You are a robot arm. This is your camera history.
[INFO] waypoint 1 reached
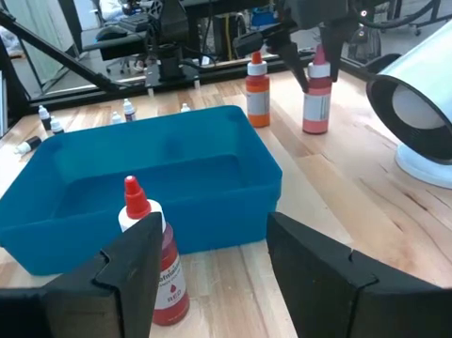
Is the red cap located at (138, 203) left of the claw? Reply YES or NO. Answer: YES
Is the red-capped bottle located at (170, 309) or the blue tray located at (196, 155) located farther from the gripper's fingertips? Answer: the blue tray
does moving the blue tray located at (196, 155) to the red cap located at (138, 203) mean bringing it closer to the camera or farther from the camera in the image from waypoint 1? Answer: closer
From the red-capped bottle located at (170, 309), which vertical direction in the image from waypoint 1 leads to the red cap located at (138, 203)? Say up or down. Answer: up
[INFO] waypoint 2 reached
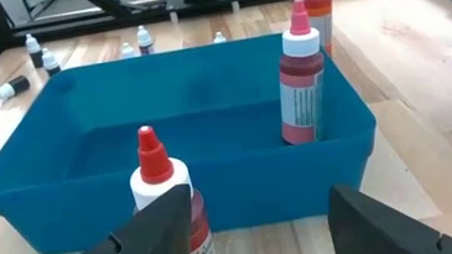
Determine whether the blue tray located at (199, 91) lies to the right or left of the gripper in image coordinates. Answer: left
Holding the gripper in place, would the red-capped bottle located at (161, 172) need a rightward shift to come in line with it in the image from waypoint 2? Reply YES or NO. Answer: YES
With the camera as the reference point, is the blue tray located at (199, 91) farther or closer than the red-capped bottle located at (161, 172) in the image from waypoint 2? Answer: farther
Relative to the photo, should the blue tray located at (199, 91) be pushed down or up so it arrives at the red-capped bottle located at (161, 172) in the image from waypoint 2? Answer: down
